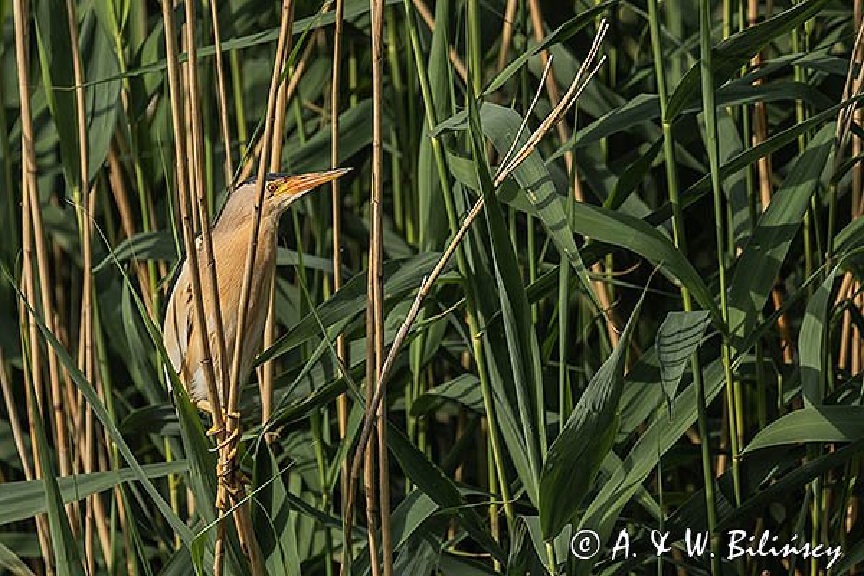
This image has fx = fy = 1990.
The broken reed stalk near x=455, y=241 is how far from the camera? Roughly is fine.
The estimated depth of the broken reed stalk near x=455, y=241 from the camera is 1.3 metres.
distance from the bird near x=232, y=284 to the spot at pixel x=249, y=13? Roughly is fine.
Going straight from the bird near x=232, y=284 to the spot at pixel x=249, y=13 covers 0.4 metres.
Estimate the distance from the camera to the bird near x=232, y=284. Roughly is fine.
The range from the camera to the bird near x=232, y=284 is 1.6 metres.
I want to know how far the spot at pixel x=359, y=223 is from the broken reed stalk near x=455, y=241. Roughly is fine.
Measured point to point, the spot at pixel x=359, y=223 and the broken reed stalk near x=455, y=241 are 0.7 metres apart.
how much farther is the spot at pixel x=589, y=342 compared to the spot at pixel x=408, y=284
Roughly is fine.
Taking the spot at pixel x=408, y=284 as the reference, the spot at pixel x=589, y=342 is farther away by 0.3 metres.
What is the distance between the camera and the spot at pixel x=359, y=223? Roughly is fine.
The estimated depth of the spot at pixel x=359, y=223 from the camera is 2.0 metres.
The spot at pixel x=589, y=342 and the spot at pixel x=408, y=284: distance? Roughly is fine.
The distance separating the spot at pixel x=589, y=342 and the spot at pixel x=408, y=284 is roughly 0.4 metres.
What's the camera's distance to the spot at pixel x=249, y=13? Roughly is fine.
The camera sees the spot at pixel x=249, y=13 at a depth of 1.9 metres.
